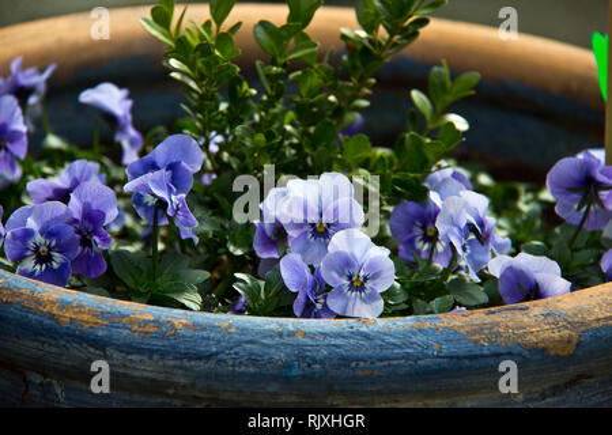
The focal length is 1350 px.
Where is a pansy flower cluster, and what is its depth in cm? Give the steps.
Position in the image: (324, 248)
Edge pixels: (284, 188), (369, 317)
Apparent size = sqrt((369 - 284)^2 + (317 - 188)^2) = 154 px
Real size ≈ 8.1 cm
Distance from the camera = focal length * real size / apparent size = 1350 * 8.1 / 154 = 71.0 cm
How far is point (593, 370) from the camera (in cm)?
64.8
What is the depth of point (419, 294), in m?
0.766
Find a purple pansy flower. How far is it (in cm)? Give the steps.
Position in the image: (166, 182)
Edge pixels: (162, 224), (173, 135)
Apparent size = sqrt((173 - 162)^2 + (224 - 135)^2) = 90 px
Real size ≈ 4.8 cm
Distance from the camera = focal length * real size / apparent size = 1350 * 4.8 / 90 = 72.0 cm
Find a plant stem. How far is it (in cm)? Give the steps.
Position in the image: (155, 241)
Edge pixels: (154, 279), (157, 204)
Apparent size = sqrt((157 - 154)^2 + (279 - 204)^2) = 75 px
Real size ≈ 4.0 cm
Distance from the camera = focal length * real size / apparent size = 1350 * 4.0 / 75 = 72.0 cm
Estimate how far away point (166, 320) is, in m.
0.630
